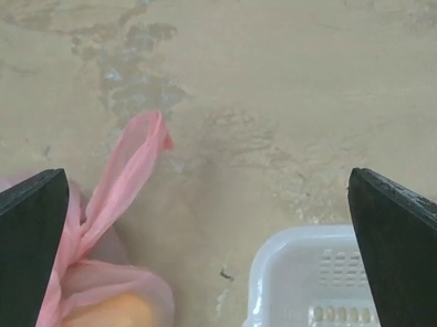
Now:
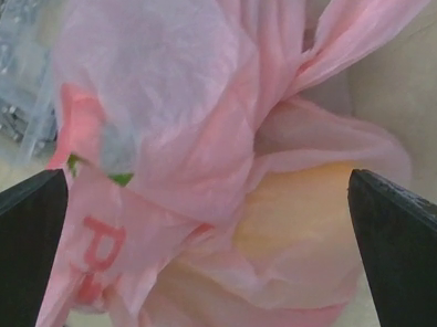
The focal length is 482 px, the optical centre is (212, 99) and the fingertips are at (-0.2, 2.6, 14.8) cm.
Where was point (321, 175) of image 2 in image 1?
[111, 303]
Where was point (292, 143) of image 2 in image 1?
[86, 286]
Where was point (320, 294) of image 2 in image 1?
out of view
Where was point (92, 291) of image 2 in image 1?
out of view
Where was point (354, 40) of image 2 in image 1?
[108, 211]
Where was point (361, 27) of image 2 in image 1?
[110, 204]
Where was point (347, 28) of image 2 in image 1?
[104, 207]
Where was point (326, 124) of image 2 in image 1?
[108, 270]
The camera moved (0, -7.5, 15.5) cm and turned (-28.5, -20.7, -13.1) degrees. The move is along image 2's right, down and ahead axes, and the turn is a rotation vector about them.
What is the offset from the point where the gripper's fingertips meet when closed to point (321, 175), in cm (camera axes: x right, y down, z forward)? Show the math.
Match in image 1: (111, 303)
Lens distortion: small
Without the rotation = (111, 303) rotated by (28.5, 20.7, 13.1) degrees = (277, 44)
Parallax in y = 44 - 175 = -131 px
Pixels from centre = 44 - 99 = -55 px
Depth = (focal length * move down - pixels from centre * move ahead) / parallax = (482 * (-7.5) - (-55) * 15.5) / (-131) = (-3615 - (-852.5)) / (-131) = -2762.5 / (-131) = 21.1 cm
Right of the camera = (x - centre x) * depth / focal length = (321 - 212) * 21.1 / 482 = 4.8 cm
Down from the camera = (y - centre y) * depth / focal length = (175 - 99) * 21.1 / 482 = 3.3 cm
From the fingertips = (right, down, depth) - fingertips = (4.8, 3.3, 21.1) - (-0.2, 2.6, 14.8) = (5.0, 0.7, 6.3) cm
Is that point where the fingertips would close? no
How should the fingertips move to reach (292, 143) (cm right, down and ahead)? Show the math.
Match in image 1: (86, 286)
Lens distortion: small
Without the rotation = (86, 286) rotated by (28.5, 20.7, 13.1) degrees = (258, 24)
Parallax in y = 24 - 143 = -119 px
Pixels from centre = 24 - 99 = -75 px
Depth = (focal length * move down - pixels from centre * move ahead) / parallax = (482 * (-7.5) - (-75) * 15.5) / (-119) = (-3615 - (-1162.5)) / (-119) = -2452.5 / (-119) = 20.6 cm
Right of the camera = (x - centre x) * depth / focal length = (292 - 212) * 20.6 / 482 = 3.4 cm
Down from the camera = (y - centre y) * depth / focal length = (143 - 99) * 20.6 / 482 = 1.9 cm
From the fingertips = (right, down, depth) - fingertips = (3.4, 1.9, 20.6) - (-0.2, 2.6, 14.8) = (3.6, -0.7, 5.8) cm
Is that point where the fingertips would close? no
